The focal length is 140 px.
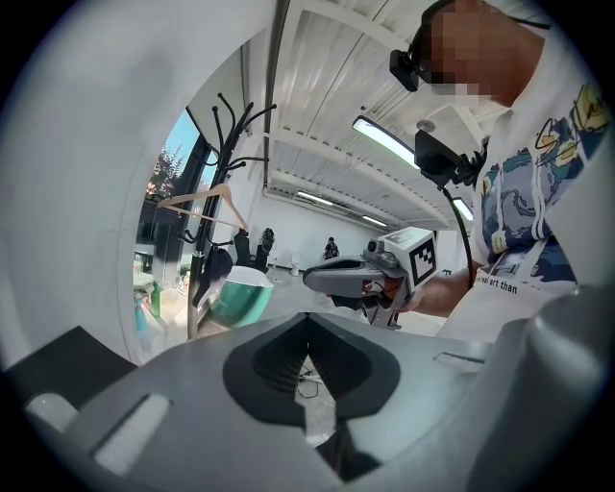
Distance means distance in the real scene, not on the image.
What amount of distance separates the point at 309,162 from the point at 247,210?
1656 millimetres

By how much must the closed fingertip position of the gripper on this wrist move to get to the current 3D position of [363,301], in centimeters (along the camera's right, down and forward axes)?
(7.7, 3.4, 9.4)

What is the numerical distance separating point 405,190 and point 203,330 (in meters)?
4.100

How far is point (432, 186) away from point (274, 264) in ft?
15.175

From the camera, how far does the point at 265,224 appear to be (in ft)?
14.338

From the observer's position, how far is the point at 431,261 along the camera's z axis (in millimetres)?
162

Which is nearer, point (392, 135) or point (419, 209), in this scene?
point (392, 135)

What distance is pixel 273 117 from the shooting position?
157.4 centimetres

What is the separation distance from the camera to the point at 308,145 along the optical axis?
6.988ft

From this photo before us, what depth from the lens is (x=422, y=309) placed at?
0.196 meters

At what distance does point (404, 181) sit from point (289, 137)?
91.77 inches

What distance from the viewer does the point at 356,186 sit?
10.988 ft

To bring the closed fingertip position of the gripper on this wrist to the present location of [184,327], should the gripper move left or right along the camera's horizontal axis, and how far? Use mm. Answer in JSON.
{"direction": "left", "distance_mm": 991}

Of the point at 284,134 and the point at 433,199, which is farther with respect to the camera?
the point at 433,199

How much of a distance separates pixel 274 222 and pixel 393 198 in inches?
135.75

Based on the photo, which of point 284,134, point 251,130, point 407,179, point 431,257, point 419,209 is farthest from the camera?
point 419,209

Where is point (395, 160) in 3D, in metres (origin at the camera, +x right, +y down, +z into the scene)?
(1.485, -1.406, 2.040)

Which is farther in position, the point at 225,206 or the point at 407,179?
the point at 407,179

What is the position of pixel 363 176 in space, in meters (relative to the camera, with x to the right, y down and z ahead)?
(1.184, -1.428, 2.788)

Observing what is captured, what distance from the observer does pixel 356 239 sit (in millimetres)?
4909

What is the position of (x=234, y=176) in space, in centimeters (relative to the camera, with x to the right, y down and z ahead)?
(-103.3, -96.7, 183.9)

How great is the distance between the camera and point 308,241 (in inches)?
183.51

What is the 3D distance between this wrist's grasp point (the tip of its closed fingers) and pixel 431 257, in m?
0.173

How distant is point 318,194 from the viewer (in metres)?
4.165

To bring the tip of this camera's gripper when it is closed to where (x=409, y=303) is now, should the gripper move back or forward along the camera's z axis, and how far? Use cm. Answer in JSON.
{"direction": "forward", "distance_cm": 6.6}

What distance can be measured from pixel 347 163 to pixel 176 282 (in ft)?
9.521

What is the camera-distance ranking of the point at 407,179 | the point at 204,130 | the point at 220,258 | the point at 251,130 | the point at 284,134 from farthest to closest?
the point at 407,179
the point at 284,134
the point at 251,130
the point at 204,130
the point at 220,258
